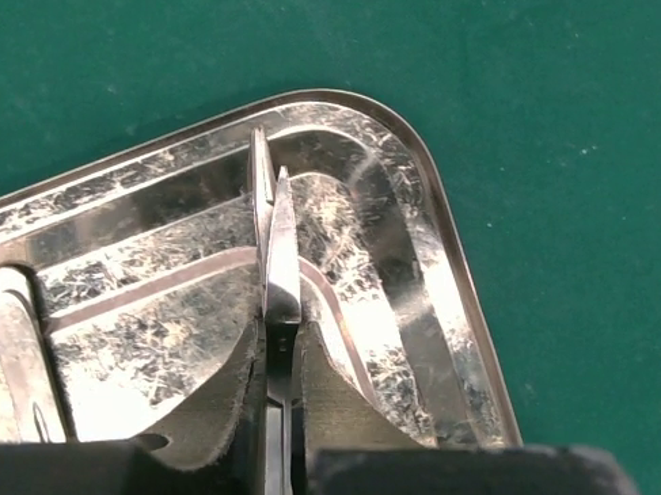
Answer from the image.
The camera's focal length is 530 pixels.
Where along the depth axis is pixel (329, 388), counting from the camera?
9.5 cm
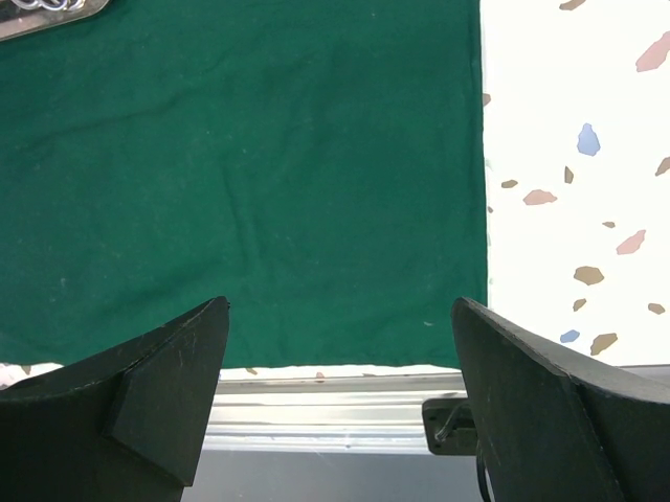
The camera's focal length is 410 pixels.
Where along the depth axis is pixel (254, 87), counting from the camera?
26.6 cm
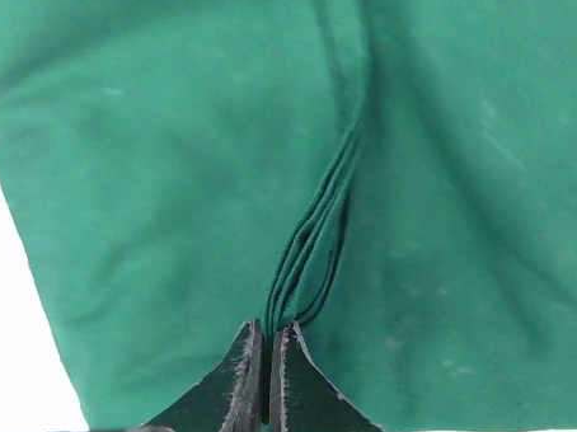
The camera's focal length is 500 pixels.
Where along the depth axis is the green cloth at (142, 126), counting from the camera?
17.1 cm
